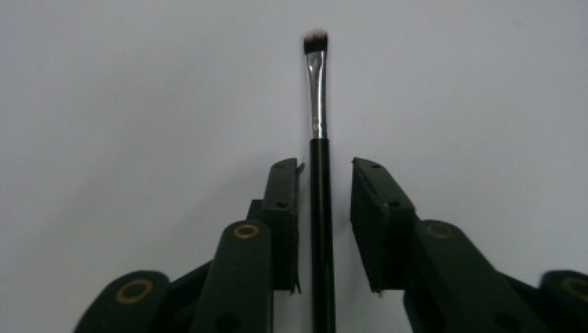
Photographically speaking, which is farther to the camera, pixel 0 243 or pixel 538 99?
pixel 538 99

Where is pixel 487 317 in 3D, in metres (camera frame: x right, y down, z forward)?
(0.031, 0.024, 0.048)

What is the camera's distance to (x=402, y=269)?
75 millimetres

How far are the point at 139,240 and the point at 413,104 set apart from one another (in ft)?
0.400

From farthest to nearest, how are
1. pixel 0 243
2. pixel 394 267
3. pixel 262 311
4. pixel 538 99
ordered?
1. pixel 538 99
2. pixel 0 243
3. pixel 394 267
4. pixel 262 311

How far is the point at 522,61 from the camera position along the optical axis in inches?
5.32

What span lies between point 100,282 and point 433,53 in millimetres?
163

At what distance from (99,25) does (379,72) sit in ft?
0.421

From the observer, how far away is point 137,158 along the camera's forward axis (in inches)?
4.69

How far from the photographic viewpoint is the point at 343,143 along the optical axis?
0.123 metres

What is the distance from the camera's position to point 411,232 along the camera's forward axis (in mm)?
72

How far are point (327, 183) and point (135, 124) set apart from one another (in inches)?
3.29

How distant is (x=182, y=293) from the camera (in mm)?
63

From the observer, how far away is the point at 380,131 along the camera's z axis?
0.124m

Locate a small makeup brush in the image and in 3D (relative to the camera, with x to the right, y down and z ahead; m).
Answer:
(318, 104), at (0.010, -0.025, 0.124)

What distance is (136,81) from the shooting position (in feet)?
0.421

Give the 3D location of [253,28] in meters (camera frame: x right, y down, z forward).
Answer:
(-0.019, -0.063, 0.137)

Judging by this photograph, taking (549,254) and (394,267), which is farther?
(549,254)
